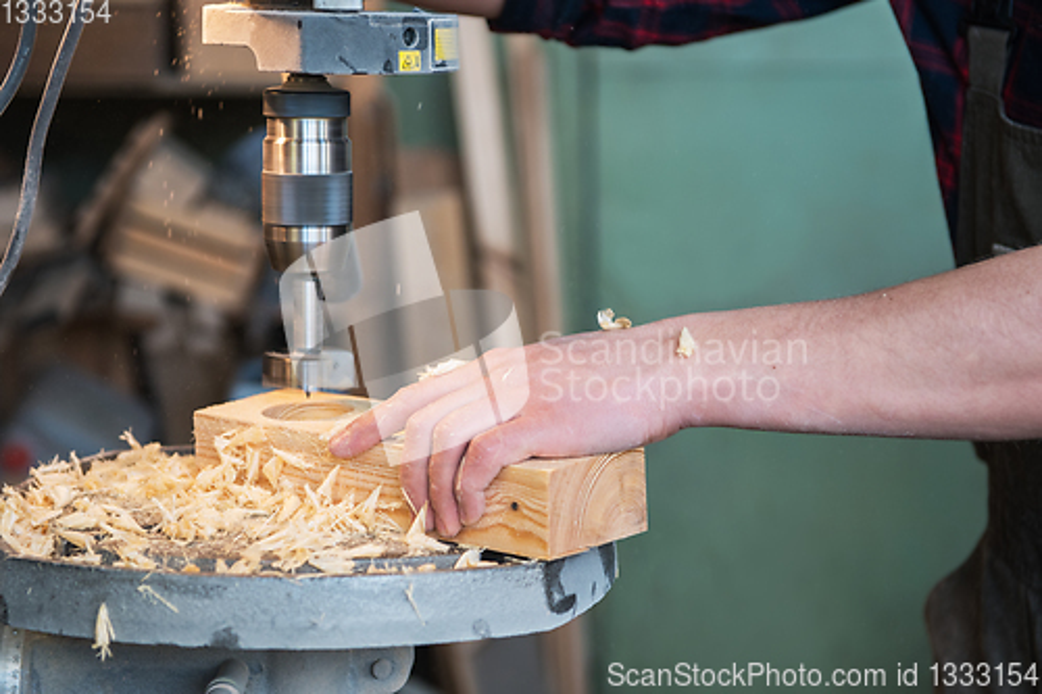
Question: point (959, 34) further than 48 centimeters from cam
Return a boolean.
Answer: True

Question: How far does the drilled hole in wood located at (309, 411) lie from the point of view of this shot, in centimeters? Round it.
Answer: 89 centimeters.

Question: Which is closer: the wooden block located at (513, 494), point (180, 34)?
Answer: The wooden block located at (513, 494).

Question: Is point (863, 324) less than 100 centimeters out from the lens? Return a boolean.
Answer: True

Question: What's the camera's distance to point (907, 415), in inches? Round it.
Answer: 30 inches.

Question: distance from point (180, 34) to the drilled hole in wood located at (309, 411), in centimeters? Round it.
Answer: 43 centimeters.

